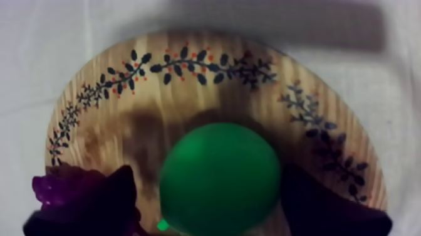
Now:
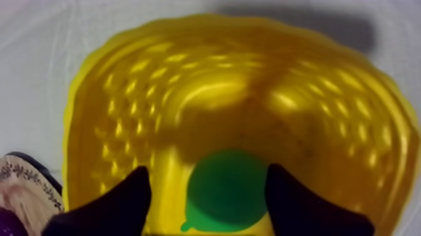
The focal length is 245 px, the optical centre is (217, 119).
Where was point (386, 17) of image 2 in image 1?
out of view
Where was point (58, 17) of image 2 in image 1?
out of view
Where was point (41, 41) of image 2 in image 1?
out of view
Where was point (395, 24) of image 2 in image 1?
out of view
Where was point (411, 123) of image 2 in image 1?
moved
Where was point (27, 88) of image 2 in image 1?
out of view
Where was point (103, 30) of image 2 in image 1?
out of view
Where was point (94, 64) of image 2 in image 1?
moved
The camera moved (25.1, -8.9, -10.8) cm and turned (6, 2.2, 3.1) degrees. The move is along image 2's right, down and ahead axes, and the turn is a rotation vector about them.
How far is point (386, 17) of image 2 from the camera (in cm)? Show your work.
In image 1: out of view, so can't triangulate
Estimated depth ≈ 16.5 cm
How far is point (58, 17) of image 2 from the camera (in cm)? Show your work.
In image 1: out of view, so can't triangulate
Estimated depth ≈ 22.7 cm
